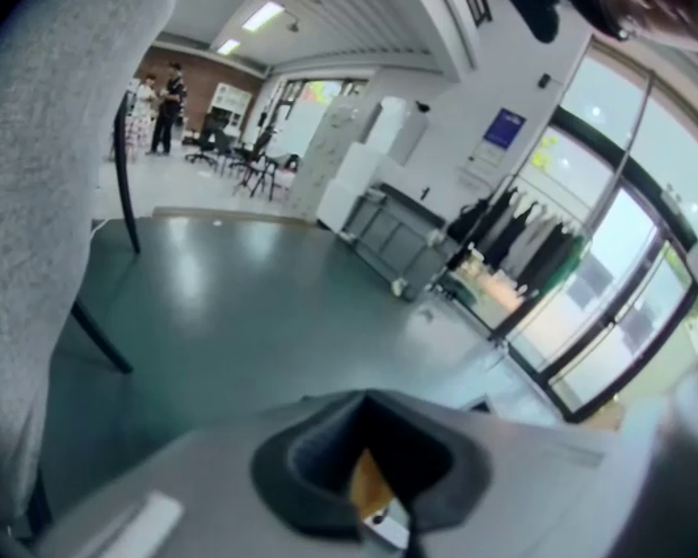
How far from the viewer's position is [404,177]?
2.177 meters

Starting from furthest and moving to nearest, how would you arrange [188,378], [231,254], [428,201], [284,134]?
[284,134] > [428,201] > [231,254] > [188,378]

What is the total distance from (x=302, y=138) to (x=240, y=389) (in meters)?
4.531

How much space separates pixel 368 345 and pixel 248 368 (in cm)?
59.1

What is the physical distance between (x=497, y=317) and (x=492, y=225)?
1.080 m

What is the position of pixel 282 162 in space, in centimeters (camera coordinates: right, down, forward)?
(-104.2, -183.1, 281.7)

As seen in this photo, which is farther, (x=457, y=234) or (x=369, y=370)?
(x=457, y=234)

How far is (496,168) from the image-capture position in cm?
152.4

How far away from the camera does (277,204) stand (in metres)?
3.012

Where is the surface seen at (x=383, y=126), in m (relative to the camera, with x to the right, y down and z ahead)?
(0.358, -1.694, 1.890)

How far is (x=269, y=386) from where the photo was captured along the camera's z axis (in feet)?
1.994

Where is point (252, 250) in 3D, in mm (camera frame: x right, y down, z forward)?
(-624, -192, 1219)

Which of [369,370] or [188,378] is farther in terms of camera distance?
[369,370]

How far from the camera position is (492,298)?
6.253ft

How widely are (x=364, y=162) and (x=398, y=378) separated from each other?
2028mm

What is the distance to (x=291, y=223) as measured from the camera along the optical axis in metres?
2.362

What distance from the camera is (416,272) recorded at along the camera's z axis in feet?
5.474

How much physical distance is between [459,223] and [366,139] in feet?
4.684

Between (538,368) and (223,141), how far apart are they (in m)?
5.444

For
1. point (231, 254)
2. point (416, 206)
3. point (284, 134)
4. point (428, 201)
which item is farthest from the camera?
point (284, 134)

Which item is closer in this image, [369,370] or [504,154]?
[369,370]

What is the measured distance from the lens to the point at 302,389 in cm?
65.2

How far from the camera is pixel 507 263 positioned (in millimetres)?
1338
